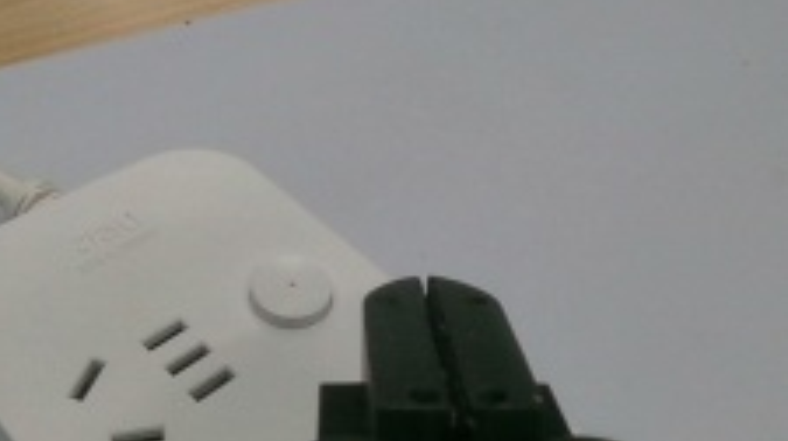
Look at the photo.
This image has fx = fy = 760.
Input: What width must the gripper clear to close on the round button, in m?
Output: 0.014 m wide.
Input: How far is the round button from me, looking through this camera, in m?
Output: Estimated at 0.132 m.
